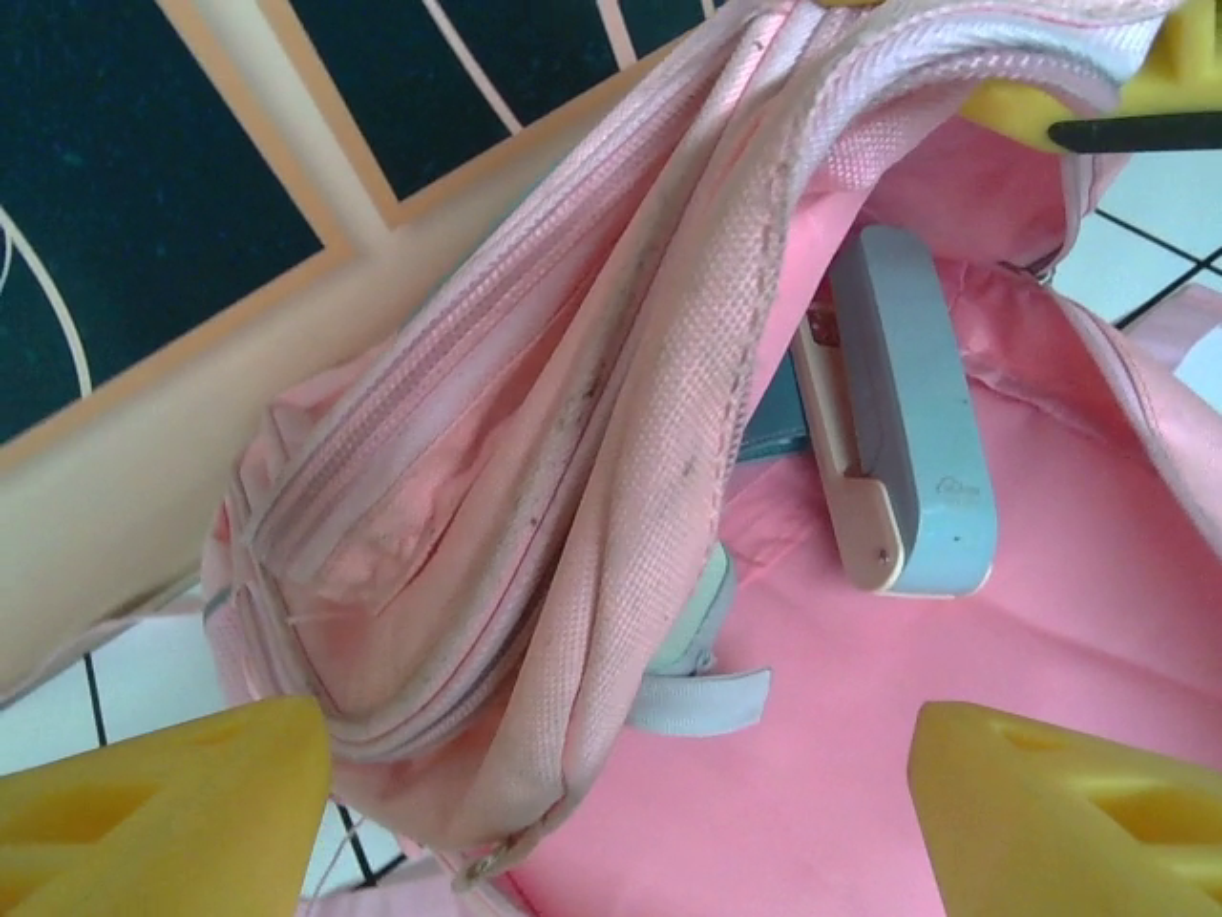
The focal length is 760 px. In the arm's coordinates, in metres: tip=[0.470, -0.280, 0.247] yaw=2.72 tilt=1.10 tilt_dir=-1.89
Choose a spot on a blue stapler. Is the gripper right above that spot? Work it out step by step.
Blue stapler: at (917, 411)
Where the gripper would land: (732, 900)
Gap right in the image ≈ 0.083 m
Gap up in the image ≈ 0.146 m
Image right, in the arm's axes = (cos(yaw), sin(yaw)) = (cos(2.72), sin(2.72)) = (-0.912, 0.409)
Image up, in the arm's axes = (-sin(yaw), cos(yaw)) = (-0.409, -0.912)
Move = gap right × image right + gap up × image up = 0.083 × (-0.912, 0.409) + 0.146 × (-0.409, -0.912) = (-0.135, -0.099) m
Target = tip + move = (0.470, -0.280) + (-0.135, -0.099) = (0.335, -0.379) m
Distance to move = √((-0.135)² + (-0.099)²) = 0.167 m
Lined up (within 0.02 m)? 0.167 ≥ 0.02, so no
